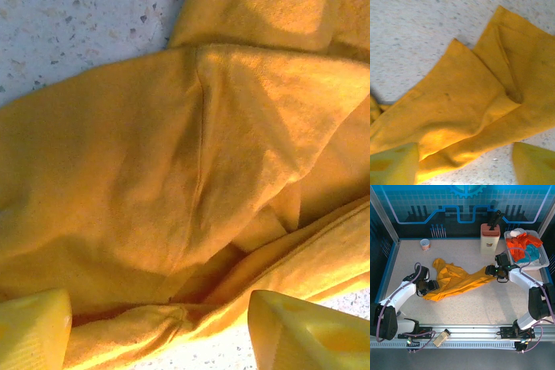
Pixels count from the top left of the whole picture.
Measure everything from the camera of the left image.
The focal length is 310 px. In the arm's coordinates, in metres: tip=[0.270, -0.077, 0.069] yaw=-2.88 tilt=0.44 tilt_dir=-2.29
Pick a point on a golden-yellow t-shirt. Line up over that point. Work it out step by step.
Golden-yellow t-shirt: at (138, 176)
Where the gripper would land: (121, 250)
Gap right in the image ≈ 0.010 m
Gap up in the image ≈ 0.029 m
Image right, in the arm's axes = (cos(yaw), sin(yaw)) = (cos(-2.88), sin(-2.88)) = (-0.966, -0.259)
Image up, in the arm's axes = (-sin(yaw), cos(yaw)) = (0.259, -0.966)
Move = gap right · image right + gap up · image up = 0.010 · (-0.966, -0.259) + 0.029 · (0.259, -0.966) = (-0.002, -0.031) m
Target = tip + move = (0.270, -0.077) + (-0.002, -0.031) = (0.268, -0.108) m
Distance to move = √((-0.002)² + (-0.031)²) = 0.031 m
Lined up to begin with (within 0.02 m)? 0.031 ≥ 0.02, so no
